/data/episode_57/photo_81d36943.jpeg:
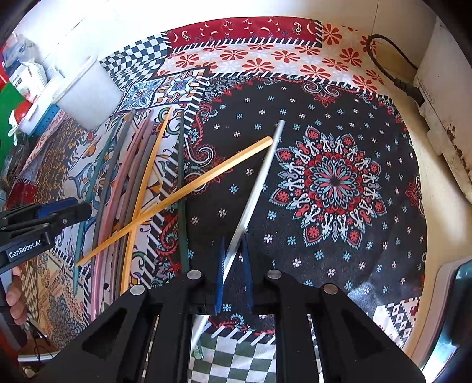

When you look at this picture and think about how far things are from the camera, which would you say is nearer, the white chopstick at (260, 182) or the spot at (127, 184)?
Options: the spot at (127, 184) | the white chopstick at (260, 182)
the white chopstick at (260, 182)
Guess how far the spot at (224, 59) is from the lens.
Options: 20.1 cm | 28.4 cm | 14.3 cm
20.1 cm
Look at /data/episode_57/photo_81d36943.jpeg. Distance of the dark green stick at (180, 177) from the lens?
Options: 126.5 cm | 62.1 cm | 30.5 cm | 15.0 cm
15.0 cm
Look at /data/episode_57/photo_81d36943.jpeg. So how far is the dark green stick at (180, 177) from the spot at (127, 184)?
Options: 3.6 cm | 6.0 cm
6.0 cm
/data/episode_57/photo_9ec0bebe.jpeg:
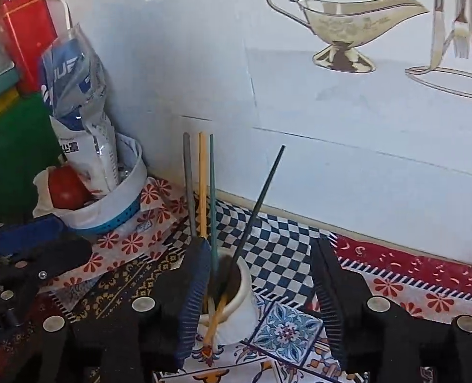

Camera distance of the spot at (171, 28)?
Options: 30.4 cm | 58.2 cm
30.4 cm
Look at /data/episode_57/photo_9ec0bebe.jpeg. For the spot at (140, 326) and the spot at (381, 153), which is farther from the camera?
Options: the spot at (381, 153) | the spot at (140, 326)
the spot at (381, 153)
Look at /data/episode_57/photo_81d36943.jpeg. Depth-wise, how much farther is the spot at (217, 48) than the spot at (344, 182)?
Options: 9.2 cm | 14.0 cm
9.2 cm
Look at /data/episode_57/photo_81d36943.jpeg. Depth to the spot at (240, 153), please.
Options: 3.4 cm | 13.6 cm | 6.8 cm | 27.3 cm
13.6 cm
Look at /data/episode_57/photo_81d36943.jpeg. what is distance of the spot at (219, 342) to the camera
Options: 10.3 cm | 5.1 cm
10.3 cm
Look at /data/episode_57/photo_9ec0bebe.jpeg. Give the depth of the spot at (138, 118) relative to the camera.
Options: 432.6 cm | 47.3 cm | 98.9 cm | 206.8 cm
47.3 cm
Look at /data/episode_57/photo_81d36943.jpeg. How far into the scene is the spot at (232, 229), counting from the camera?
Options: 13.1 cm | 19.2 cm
13.1 cm
